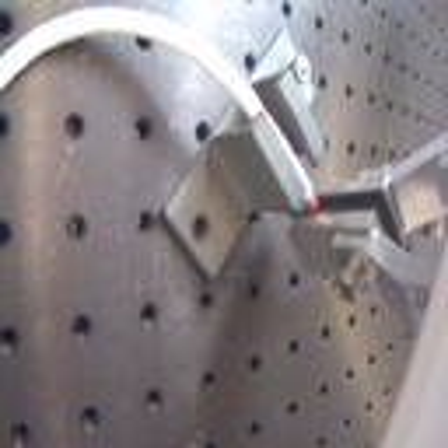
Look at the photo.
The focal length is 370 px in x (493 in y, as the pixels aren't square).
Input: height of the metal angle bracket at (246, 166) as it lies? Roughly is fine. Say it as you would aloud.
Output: three centimetres
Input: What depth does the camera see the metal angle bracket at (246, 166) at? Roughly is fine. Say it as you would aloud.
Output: thirteen centimetres
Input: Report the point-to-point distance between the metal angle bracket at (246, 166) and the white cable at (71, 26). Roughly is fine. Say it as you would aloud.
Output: seven centimetres
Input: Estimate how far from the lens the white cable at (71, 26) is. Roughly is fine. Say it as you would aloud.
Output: ten centimetres
